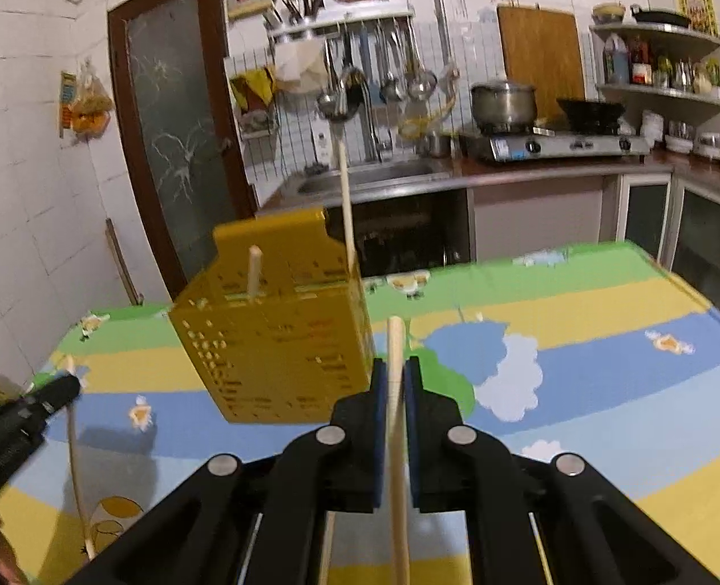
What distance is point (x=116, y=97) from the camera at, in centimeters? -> Point (x=116, y=97) is at a depth of 122.0cm.
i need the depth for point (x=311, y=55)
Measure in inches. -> The distance from the camera to point (x=311, y=55) is 43.2in.
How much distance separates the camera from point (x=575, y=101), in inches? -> Relative to the camera, point (x=575, y=101) sits at a depth of 40.3in.
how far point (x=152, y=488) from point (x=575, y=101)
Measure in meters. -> The Euclidean distance from point (x=152, y=488) to point (x=575, y=101) measures 1.574m.
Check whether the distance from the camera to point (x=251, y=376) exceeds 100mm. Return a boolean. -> True
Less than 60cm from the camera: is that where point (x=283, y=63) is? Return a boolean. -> False
